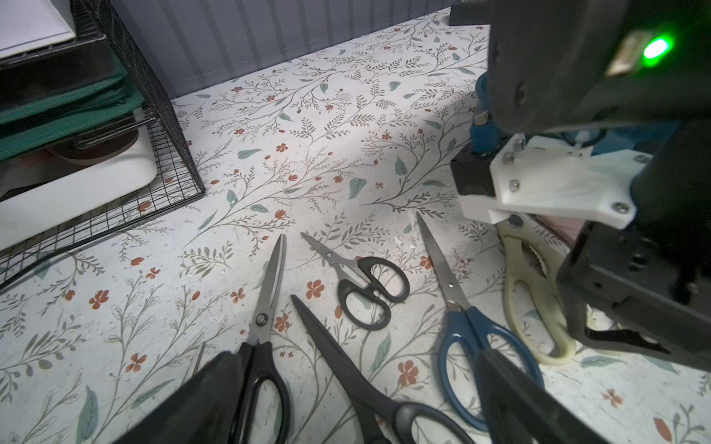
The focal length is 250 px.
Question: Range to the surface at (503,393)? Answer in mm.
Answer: 78 millimetres

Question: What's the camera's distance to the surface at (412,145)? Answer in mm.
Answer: 323 millimetres

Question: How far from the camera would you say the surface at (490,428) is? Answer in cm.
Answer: 8.6 centimetres

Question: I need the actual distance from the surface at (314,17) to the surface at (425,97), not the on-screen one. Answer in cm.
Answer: 31.3 centimetres

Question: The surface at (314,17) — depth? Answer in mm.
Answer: 511 millimetres

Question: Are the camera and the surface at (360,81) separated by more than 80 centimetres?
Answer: no

